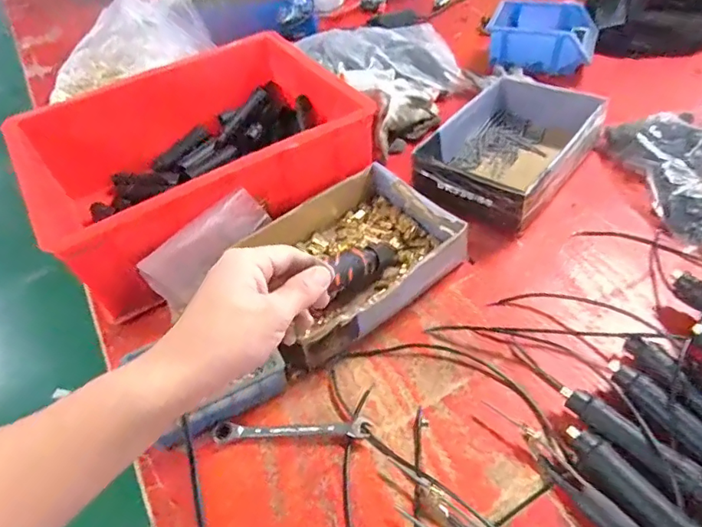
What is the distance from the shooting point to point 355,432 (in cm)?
47.7

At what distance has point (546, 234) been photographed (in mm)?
641

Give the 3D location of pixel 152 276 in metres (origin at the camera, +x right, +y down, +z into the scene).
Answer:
(-0.220, 0.015, 0.558)

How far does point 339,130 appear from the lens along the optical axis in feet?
2.001

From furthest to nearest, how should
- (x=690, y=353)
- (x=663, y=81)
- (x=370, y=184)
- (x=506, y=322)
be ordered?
(x=663, y=81) → (x=370, y=184) → (x=506, y=322) → (x=690, y=353)

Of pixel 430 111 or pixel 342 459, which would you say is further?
pixel 430 111

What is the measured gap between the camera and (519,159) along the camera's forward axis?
0.741 m

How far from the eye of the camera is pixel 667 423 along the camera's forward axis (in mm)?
433

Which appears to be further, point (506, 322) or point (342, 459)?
point (506, 322)

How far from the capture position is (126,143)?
2.468 feet

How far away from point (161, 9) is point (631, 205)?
86.2 cm

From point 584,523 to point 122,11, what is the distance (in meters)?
1.005

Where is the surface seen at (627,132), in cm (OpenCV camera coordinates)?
(40.2, -19.1, 73.6)

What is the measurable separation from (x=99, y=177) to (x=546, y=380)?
2.185 ft

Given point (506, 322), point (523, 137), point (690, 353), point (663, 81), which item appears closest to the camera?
point (690, 353)

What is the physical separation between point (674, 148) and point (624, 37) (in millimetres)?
399

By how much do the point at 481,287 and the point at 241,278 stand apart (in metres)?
0.331

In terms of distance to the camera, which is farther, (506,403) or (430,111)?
(430,111)

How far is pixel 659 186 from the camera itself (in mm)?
644

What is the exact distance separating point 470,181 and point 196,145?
1.398ft

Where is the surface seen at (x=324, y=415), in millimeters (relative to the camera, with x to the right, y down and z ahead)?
(-26, 152, 506)

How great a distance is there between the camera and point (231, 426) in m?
0.496

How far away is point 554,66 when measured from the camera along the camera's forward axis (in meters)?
0.887
